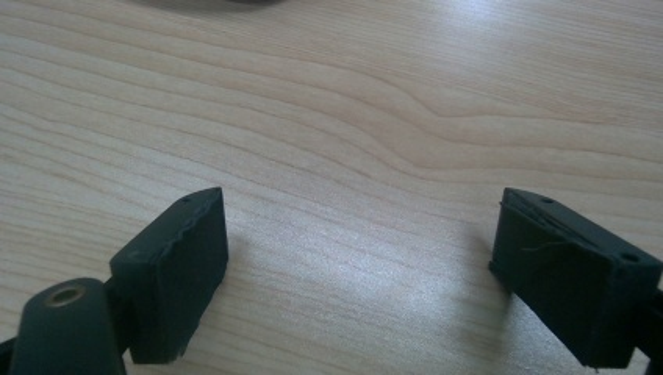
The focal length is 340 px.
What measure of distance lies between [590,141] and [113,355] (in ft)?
0.49

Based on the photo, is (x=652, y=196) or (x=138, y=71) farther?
(x=138, y=71)

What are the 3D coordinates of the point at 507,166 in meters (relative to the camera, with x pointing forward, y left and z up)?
(0.118, -0.061, 0.007)

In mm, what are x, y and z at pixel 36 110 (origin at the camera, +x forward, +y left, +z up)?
(131, 114, 30)

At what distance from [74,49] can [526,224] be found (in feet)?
0.60

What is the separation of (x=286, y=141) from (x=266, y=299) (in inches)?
2.17

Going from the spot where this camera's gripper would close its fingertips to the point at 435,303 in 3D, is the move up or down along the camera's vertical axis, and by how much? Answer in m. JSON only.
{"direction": "down", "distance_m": 0.027}

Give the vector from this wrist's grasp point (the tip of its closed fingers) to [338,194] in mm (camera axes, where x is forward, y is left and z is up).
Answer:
(1, 6, 4)

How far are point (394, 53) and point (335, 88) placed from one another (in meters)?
0.03

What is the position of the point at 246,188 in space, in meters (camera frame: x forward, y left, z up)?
(0.114, 0.028, 0.000)

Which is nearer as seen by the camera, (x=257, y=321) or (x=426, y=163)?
(x=257, y=321)

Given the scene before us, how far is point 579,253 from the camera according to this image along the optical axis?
0.207 ft

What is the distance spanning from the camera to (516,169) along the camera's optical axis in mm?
117

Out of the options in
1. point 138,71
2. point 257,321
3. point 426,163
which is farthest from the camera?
point 138,71

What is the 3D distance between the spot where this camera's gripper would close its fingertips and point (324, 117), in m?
0.04

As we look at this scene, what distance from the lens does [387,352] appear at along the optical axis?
0.09m

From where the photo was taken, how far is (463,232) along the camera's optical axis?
107mm

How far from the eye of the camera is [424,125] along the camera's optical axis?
126 millimetres

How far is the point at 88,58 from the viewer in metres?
0.14

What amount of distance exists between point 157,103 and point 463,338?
13.4cm

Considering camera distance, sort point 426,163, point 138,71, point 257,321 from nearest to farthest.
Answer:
point 257,321 → point 426,163 → point 138,71

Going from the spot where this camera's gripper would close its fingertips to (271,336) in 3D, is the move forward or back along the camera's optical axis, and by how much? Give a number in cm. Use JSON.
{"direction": "back", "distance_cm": 1.8}

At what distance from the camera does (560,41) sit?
0.486ft

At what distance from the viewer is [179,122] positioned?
12.8 cm

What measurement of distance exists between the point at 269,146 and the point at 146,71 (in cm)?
6.7

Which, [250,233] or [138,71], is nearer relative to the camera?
[250,233]

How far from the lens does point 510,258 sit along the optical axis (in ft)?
0.27
